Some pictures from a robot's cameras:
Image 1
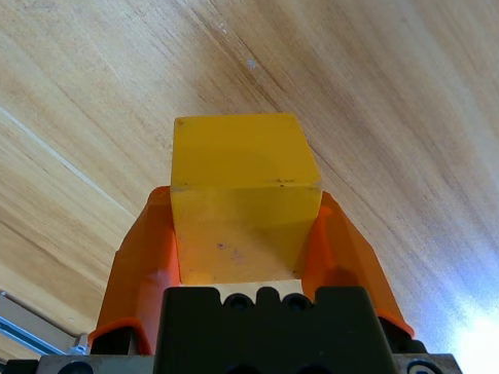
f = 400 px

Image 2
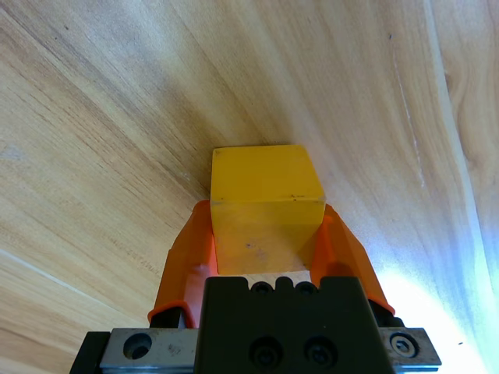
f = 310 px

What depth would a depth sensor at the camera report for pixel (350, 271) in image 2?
roughly 0.097 m

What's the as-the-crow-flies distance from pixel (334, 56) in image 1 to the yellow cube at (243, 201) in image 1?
roughly 0.085 m

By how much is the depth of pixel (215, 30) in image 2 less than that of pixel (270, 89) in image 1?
0.066 m

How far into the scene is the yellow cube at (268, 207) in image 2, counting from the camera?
roughly 0.110 m

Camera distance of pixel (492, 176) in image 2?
roughly 0.167 m

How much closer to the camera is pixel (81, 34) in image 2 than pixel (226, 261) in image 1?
0.028 m

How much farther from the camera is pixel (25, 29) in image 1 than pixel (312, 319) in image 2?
0.083 m

